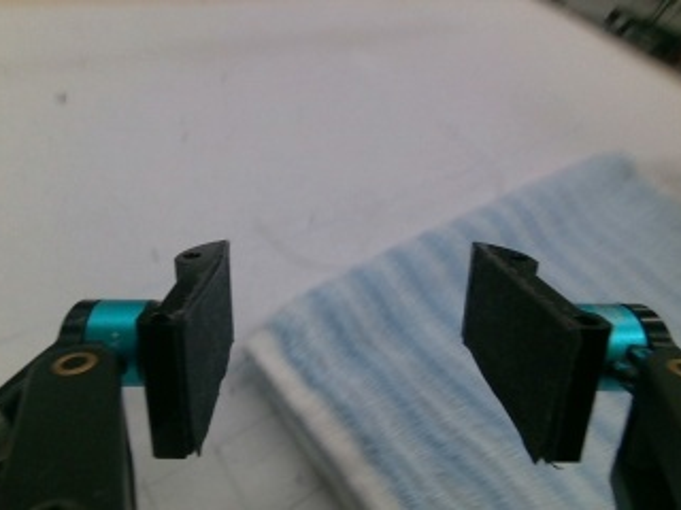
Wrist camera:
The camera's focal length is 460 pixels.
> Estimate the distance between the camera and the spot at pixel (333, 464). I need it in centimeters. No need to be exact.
13 centimetres
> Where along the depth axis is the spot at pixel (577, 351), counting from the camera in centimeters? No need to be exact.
7 centimetres
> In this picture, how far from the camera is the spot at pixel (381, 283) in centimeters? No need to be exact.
18 centimetres
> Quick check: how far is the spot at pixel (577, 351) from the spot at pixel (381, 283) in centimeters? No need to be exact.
11 centimetres
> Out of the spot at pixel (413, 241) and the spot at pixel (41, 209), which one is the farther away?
The spot at pixel (413, 241)
